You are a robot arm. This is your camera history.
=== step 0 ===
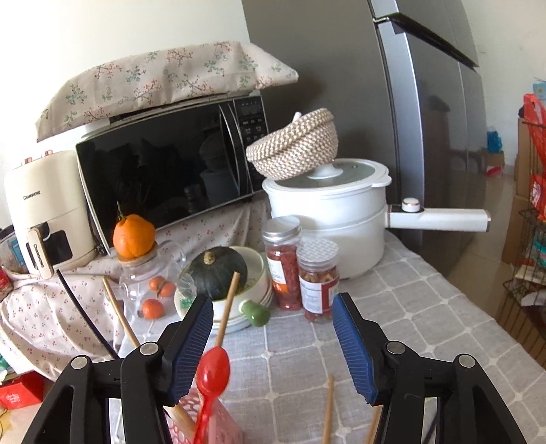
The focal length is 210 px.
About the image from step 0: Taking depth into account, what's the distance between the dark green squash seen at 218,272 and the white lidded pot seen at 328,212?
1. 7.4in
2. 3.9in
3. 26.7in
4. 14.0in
1. 7.4in

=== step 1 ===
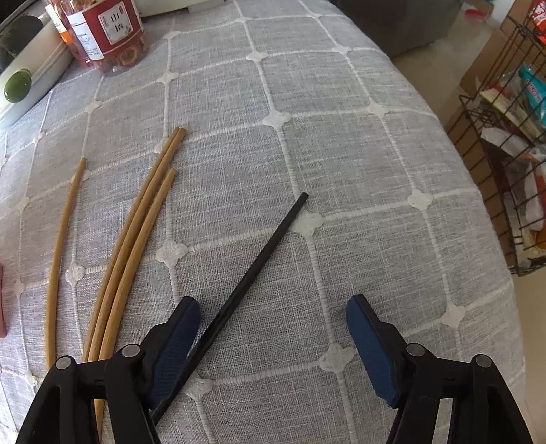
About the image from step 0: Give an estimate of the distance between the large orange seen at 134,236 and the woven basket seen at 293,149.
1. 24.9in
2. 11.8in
2. 11.8in

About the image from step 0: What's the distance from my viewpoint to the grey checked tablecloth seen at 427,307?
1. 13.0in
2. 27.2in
1. 13.0in

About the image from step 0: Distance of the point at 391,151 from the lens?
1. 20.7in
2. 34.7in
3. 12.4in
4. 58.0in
1. 20.7in

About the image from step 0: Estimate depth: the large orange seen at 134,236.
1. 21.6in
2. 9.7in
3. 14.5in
3. 14.5in

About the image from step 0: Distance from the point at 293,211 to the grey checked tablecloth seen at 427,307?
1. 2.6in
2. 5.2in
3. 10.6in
3. 10.6in

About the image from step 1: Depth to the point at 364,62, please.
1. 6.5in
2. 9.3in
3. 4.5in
1. 6.5in

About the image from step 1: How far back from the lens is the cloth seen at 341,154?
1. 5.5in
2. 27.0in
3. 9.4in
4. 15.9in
1. 5.5in

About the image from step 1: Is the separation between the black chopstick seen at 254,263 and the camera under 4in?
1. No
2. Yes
1. No

